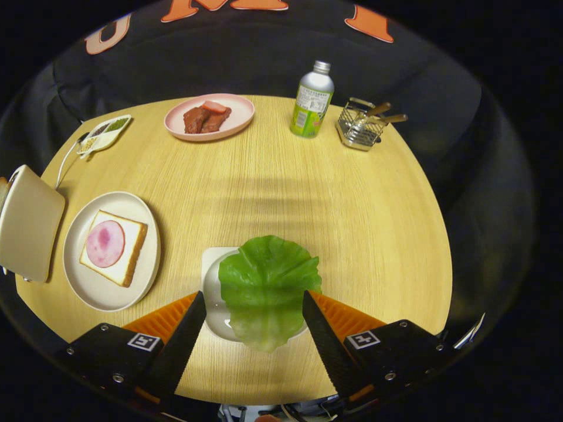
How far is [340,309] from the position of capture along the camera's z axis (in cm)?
11.2

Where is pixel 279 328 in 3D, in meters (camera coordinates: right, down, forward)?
(0.002, 0.121, 0.143)

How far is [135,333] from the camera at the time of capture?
5.5 centimetres

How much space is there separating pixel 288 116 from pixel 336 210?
293 millimetres

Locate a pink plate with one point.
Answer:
(237, 120)

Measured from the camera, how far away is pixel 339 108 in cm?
48.9

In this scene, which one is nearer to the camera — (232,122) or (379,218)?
(379,218)

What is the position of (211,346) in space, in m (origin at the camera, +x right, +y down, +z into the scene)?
(-0.081, 0.197, 0.173)

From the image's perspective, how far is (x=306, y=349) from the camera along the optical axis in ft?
0.610

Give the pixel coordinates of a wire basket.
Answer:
[360,126]

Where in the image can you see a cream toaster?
[27,223]

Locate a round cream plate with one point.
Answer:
[86,286]

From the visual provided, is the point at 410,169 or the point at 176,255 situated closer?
the point at 176,255

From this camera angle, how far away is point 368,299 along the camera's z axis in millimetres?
231

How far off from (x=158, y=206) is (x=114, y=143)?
29.1cm

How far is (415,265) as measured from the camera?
0.267 meters

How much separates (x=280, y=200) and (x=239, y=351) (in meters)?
0.254

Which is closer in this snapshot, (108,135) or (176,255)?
(176,255)

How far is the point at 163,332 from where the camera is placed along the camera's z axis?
0.230 ft

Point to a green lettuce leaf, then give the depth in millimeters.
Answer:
(265, 286), 158 millimeters

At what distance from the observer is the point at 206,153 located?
0.321m

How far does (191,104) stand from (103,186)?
31.5 centimetres

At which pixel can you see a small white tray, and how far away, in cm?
(214, 286), 20.8 cm
